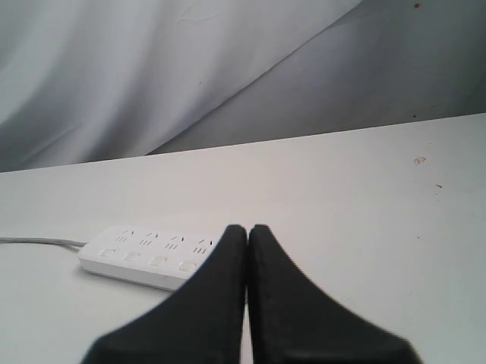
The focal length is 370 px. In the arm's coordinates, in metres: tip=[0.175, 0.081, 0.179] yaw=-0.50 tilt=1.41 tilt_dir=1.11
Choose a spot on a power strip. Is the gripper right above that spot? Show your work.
Power strip: at (143, 257)
Where the gripper would land: below the image
Gap right in the image ≈ -0.164 m
Gap up in the image ≈ 0.241 m
Image right, in the arm's axes = (cos(yaw), sin(yaw)) = (cos(-0.50), sin(-0.50)) = (0.878, -0.479)
Image up, in the arm's axes = (-sin(yaw), cos(yaw)) = (0.479, 0.878)
Move = gap right × image right + gap up × image up = -0.164 × (0.878, -0.479) + 0.241 × (0.479, 0.878) = (-0.029, 0.290) m
Goal = tip + move = (0.175, 0.081) + (-0.029, 0.290) = (0.146, 0.371) m
Distance to move = √((-0.029)² + 0.290²) = 0.291 m
Lined up (within 0.02 m)? 0.291 ≥ 0.02, so no
